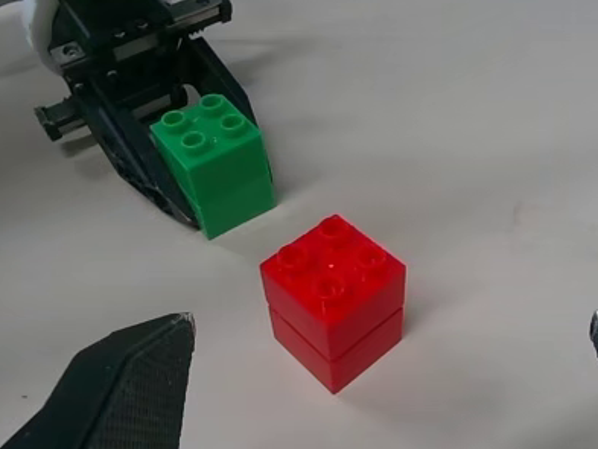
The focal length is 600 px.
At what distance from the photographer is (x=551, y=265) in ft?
0.68

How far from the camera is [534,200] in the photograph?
0.755ft

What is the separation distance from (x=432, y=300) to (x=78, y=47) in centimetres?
16.8

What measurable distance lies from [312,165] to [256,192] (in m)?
0.04

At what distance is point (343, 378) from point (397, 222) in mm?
73

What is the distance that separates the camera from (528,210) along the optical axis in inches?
8.91

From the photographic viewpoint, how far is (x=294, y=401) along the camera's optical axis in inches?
7.14

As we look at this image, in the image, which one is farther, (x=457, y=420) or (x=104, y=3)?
(x=104, y=3)

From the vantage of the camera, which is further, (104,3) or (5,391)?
(104,3)

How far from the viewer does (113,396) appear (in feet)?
0.22

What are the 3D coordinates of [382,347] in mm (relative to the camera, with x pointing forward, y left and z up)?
(186, -26, -39)

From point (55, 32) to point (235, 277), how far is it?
128mm

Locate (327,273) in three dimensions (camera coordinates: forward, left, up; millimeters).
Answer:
(170, -8, -14)

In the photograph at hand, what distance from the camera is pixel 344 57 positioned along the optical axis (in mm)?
313

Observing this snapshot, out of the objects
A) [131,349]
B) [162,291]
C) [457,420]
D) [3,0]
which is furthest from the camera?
[3,0]

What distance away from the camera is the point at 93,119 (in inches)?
9.76

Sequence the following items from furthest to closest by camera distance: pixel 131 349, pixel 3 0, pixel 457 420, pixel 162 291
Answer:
pixel 3 0
pixel 162 291
pixel 457 420
pixel 131 349

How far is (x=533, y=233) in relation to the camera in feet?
0.72

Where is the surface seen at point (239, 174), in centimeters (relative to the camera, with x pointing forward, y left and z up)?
(22.1, 2.1, 1.8)

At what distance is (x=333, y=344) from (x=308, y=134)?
131 mm

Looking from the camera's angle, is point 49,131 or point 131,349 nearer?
point 131,349

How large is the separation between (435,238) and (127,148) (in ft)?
0.40

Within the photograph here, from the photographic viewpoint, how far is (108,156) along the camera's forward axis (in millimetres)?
250
